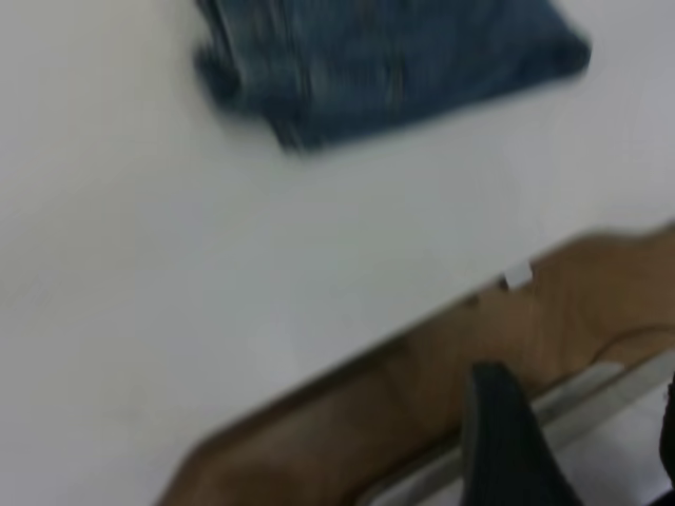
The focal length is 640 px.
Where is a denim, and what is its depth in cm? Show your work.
Location: (333, 71)
Edge pixels: (198, 74), (572, 74)
Size in pixels = 572 - 198 = 374 px
Real size: about 30.0 cm
Depth = focal length * real size / size in pixels = 640 * 30.0 / 374 = 51.3 cm
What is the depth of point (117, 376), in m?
0.417
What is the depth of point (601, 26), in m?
0.567
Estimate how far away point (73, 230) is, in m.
0.449
